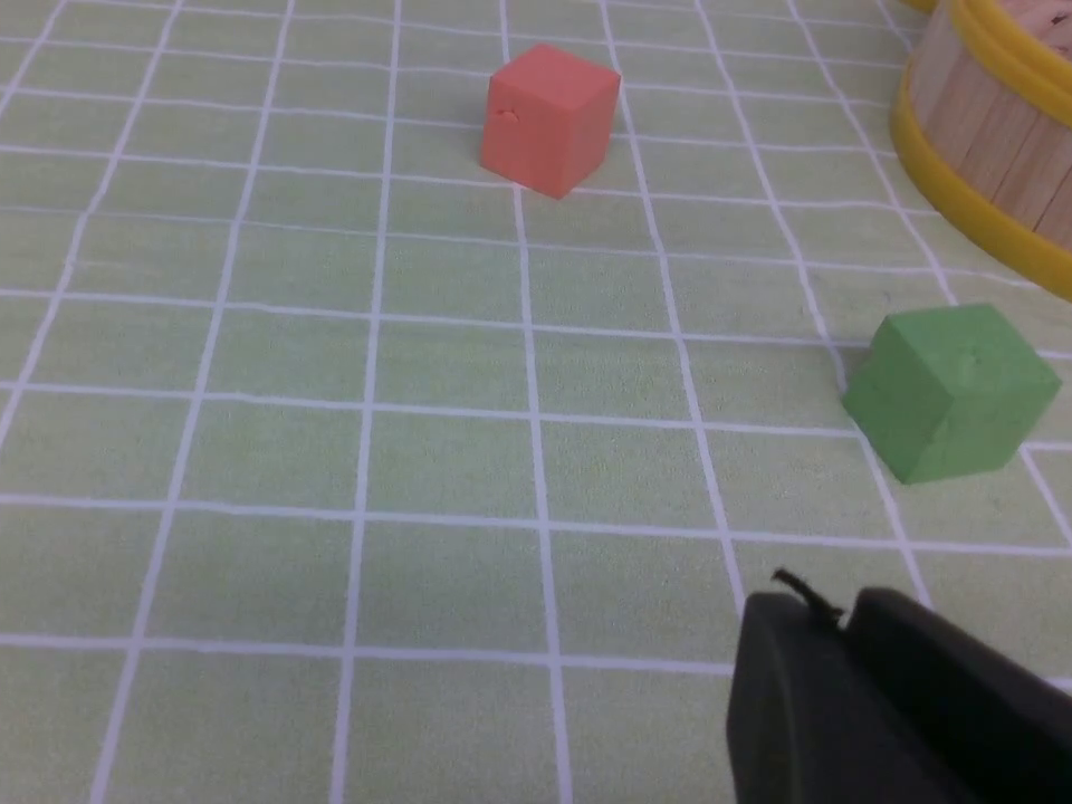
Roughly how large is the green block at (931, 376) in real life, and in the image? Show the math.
Real size ≈ 5.3 cm
Opposite edges: (882, 323), (1009, 460)
Size in pixels = sqrt((1009 - 882)^2 + (460 - 323)^2) = 187 px
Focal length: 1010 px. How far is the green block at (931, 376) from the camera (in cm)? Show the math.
Distance = focal length * real size / size in pixels = 1010 * 5.3 / 187 = 28.6 cm
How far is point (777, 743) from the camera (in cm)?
10.0
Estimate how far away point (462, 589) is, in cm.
24.5
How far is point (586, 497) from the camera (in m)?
0.269
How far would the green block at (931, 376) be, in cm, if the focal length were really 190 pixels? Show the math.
Distance = focal length * real size / size in pixels = 190 * 5.3 / 187 = 5.4 cm
